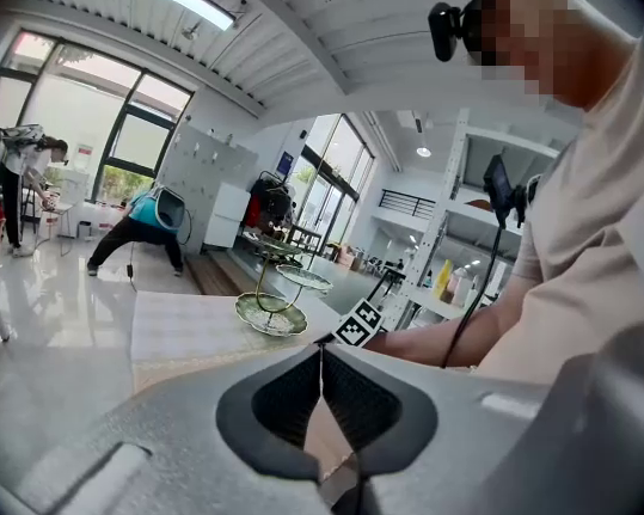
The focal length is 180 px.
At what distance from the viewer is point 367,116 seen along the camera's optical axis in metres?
4.362

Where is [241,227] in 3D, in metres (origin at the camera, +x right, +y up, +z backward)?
(-1.543, 0.576, -3.308)

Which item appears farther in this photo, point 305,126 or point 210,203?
point 305,126

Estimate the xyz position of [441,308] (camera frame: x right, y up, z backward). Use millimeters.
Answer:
(503, -218, -668)

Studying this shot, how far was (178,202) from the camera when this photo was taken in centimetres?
155.4

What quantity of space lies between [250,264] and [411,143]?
6.197m

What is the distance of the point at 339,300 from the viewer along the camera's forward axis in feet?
9.191

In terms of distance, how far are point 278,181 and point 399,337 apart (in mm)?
3471

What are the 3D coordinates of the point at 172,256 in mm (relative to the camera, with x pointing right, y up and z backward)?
(-1800, 13, -1830)

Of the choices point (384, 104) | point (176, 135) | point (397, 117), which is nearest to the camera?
point (384, 104)

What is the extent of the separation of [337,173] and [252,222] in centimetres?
335.8

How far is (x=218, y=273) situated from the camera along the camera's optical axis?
7.490 ft

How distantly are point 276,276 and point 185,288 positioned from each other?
126.4cm

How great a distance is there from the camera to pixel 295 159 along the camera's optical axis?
3676 millimetres

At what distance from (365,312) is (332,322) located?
0.461m

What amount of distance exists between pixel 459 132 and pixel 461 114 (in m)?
0.130

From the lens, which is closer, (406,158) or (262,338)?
(262,338)

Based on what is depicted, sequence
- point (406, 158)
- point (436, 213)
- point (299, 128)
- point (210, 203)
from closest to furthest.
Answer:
point (436, 213)
point (210, 203)
point (299, 128)
point (406, 158)

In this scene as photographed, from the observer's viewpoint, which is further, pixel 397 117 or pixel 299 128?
pixel 397 117

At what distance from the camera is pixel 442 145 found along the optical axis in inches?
173.57

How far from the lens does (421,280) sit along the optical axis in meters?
1.171

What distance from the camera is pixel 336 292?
3157 millimetres

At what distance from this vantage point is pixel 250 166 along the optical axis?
8.993 ft
